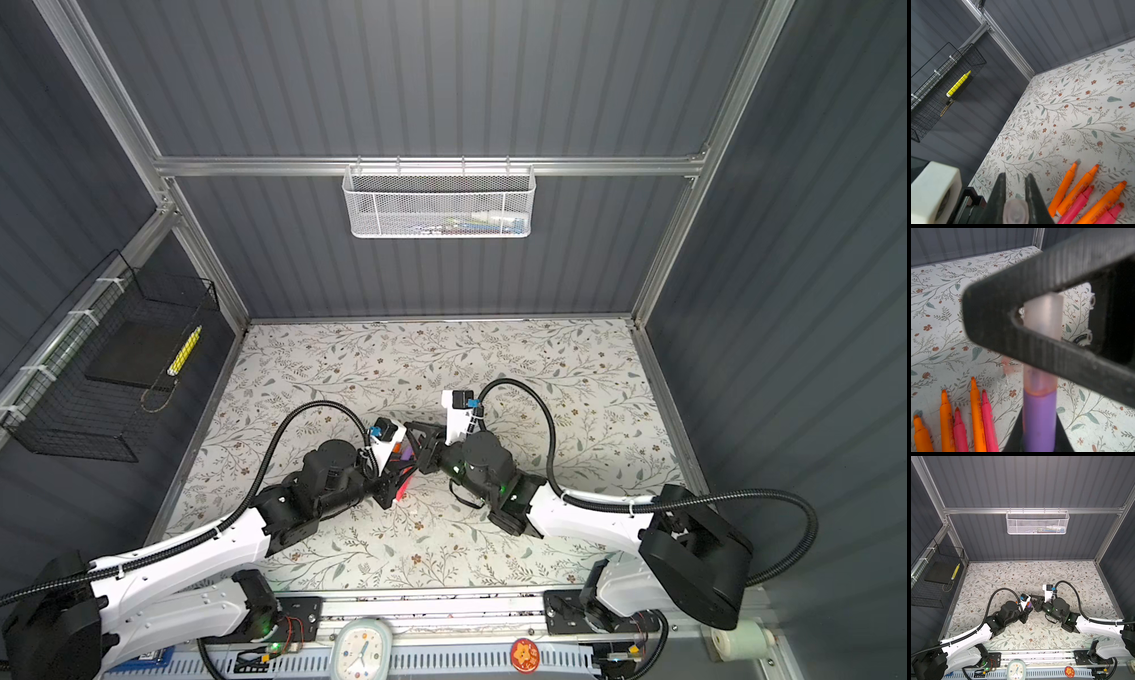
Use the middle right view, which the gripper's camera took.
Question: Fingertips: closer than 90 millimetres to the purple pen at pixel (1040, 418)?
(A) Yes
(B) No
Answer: A

